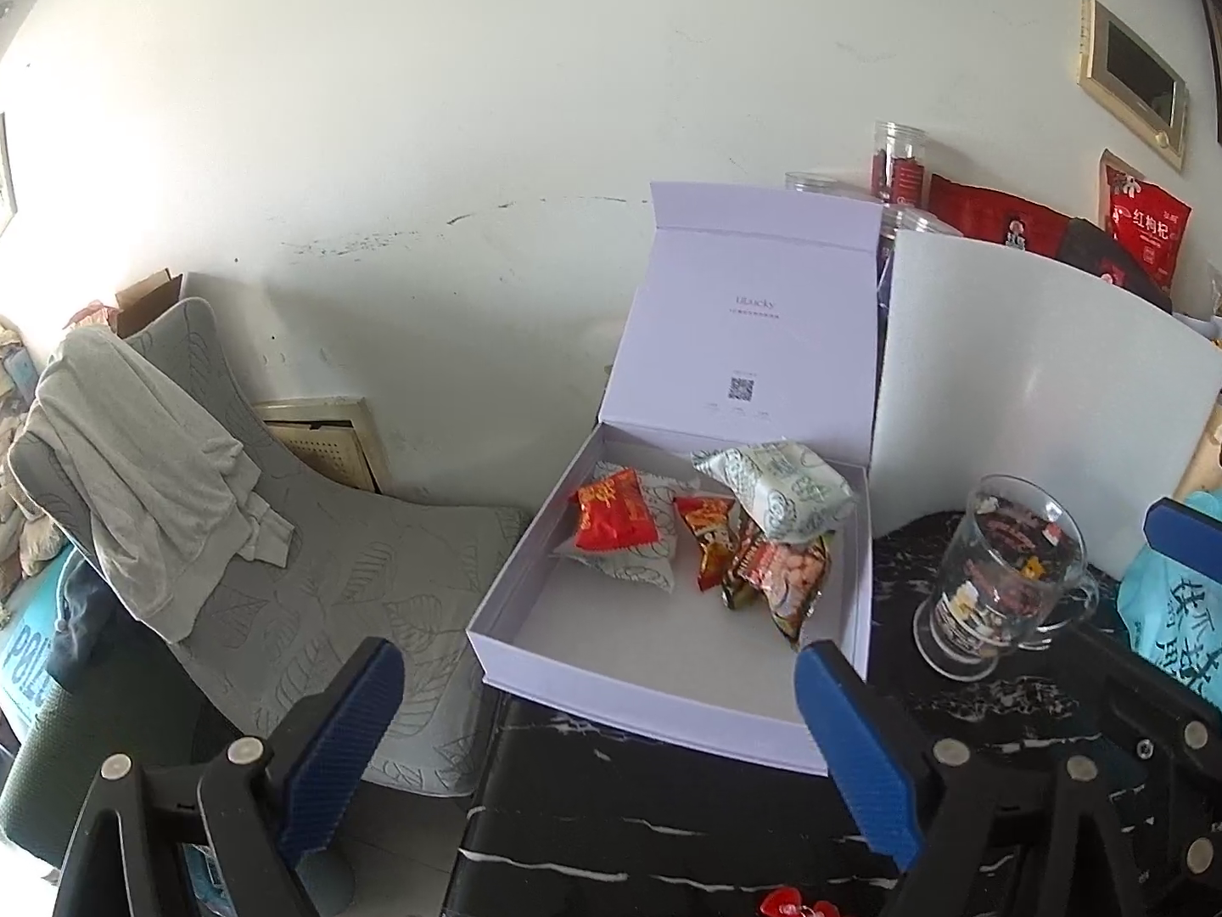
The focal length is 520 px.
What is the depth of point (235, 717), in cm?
55.6
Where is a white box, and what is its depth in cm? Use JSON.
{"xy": [761, 284], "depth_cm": 43.6}
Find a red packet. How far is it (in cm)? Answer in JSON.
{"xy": [615, 514], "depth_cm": 34.5}
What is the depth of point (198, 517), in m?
0.581
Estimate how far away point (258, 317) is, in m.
0.735
